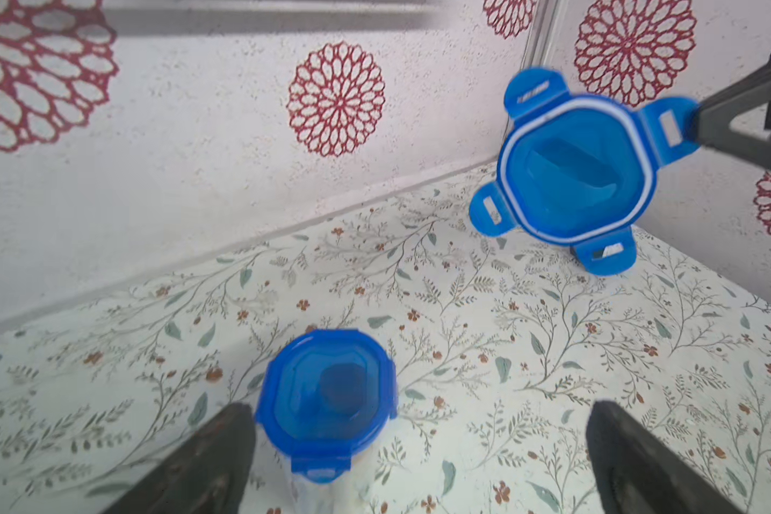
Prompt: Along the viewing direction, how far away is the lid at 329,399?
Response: 230 mm

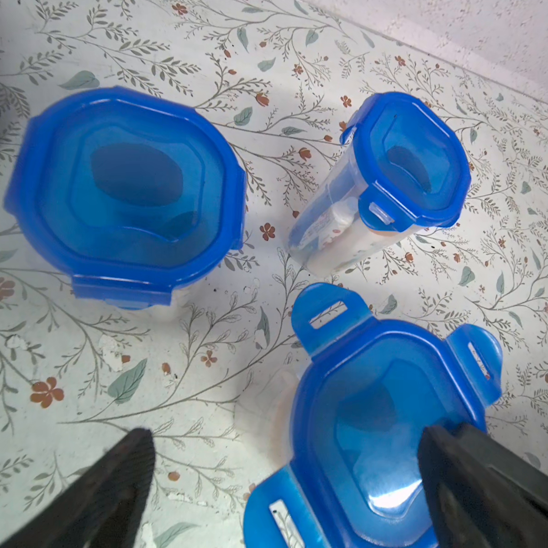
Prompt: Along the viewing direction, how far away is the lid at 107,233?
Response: 120 mm

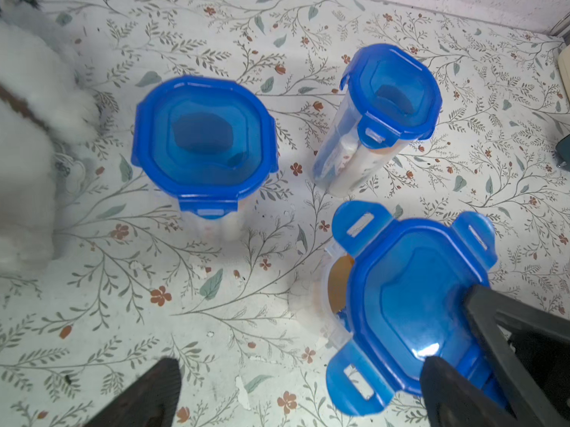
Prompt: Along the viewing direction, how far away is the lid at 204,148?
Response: 164 mm

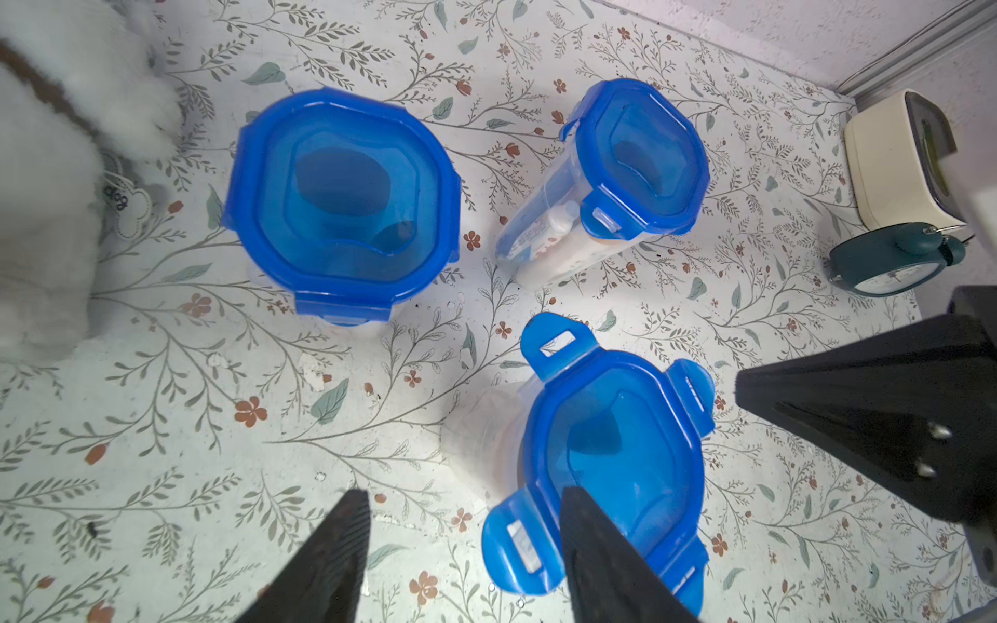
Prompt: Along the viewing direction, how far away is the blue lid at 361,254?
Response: 130 mm

